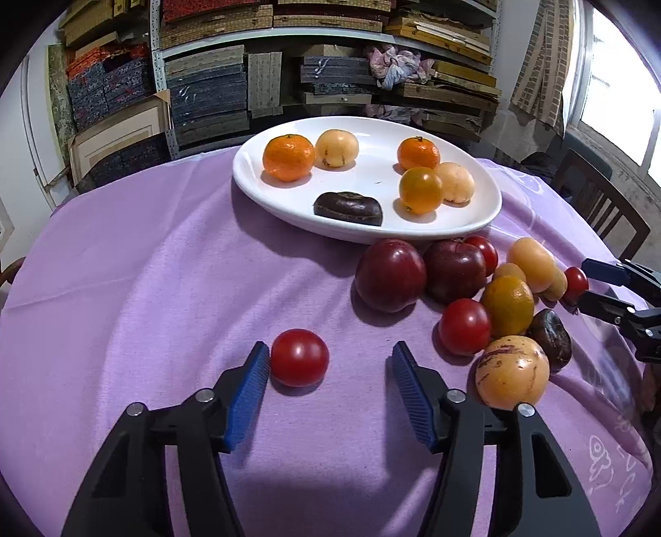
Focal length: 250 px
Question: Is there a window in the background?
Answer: Yes, on the right.

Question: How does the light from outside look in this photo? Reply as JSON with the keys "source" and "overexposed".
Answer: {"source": "window", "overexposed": true}

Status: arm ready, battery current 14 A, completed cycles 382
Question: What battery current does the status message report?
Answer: 14 A

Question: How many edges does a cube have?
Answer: 12 edges

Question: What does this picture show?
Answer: A black gripper with blue pads reaches towards a small red tomato on a table with a purple cloth, near other fruit and vegetables and a white plate of produce, with shelves behind.

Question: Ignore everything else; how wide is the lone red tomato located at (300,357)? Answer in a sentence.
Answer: To grasp the lone red tomato located at (300,357), the gripper must open about 27 mm.

